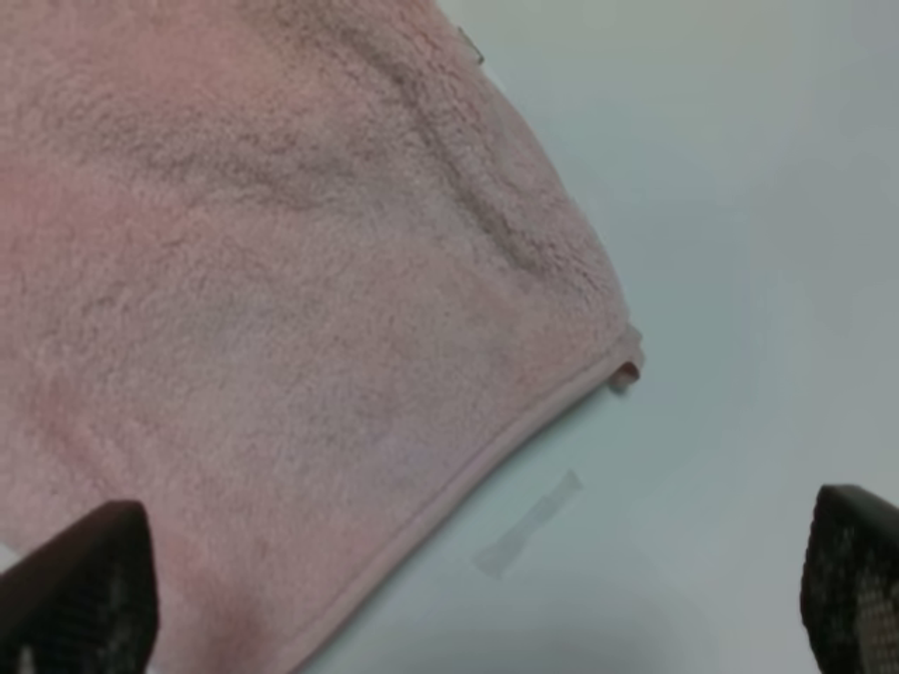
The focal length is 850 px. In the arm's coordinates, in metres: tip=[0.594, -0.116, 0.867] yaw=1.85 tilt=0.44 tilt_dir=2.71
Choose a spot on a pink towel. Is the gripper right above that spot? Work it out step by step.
Pink towel: at (306, 281)
Where the gripper would land: (332, 430)
Gap right in the image ~ -0.007 m
Gap up in the image ~ 0.037 m
Image right, in the arm's axes = (cos(yaw), sin(yaw)) = (cos(1.85), sin(1.85)) = (-0.276, 0.961)
Image up, in the arm's axes = (-sin(yaw), cos(yaw)) = (-0.961, -0.276)
Move = gap right * image right + gap up * image up = -0.007 * (-0.276, 0.961) + 0.037 * (-0.961, -0.276) = (-0.034, -0.017) m
Target = tip + move = (0.594, -0.116) + (-0.034, -0.017) = (0.560, -0.133) m
Length of the move = sqrt((-0.034)**2 + (-0.017)**2) = 0.038 m
Lined up (within 0.02 m)? 0.038 >= 0.02, so no
